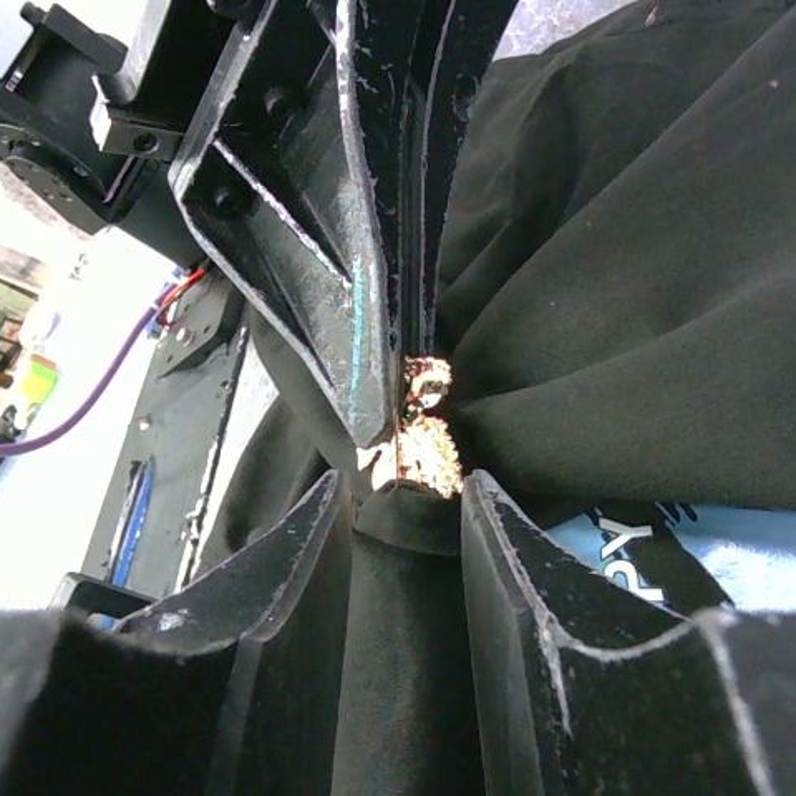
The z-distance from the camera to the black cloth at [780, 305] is one hundred forty-one millimetres.
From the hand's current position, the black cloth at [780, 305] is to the right.
